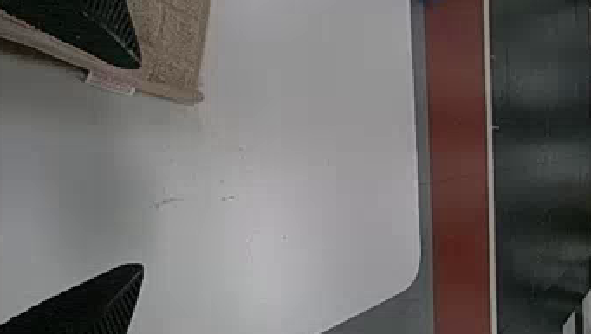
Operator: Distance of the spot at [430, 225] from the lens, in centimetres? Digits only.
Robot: 214.9
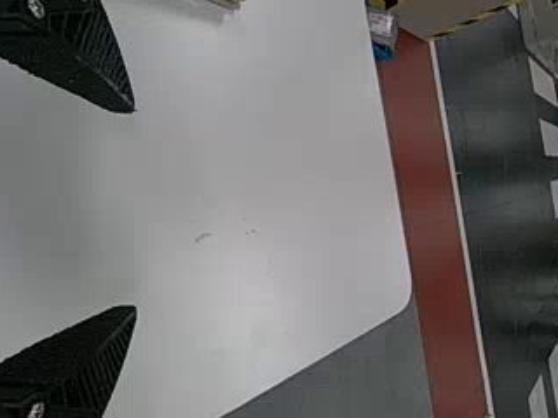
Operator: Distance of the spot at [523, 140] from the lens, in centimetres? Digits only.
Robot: 456.6
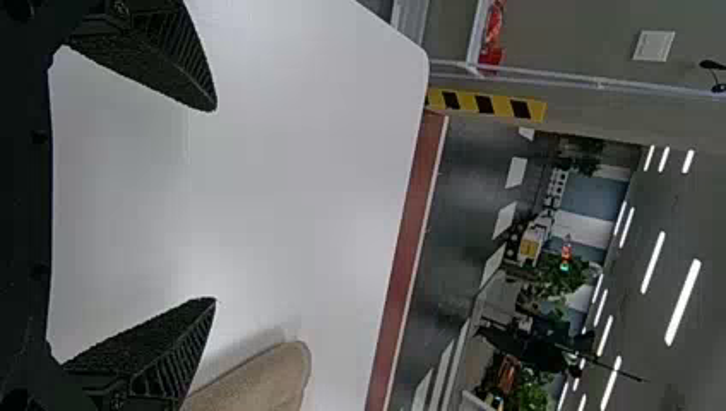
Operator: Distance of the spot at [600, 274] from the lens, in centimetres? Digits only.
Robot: 1074.6
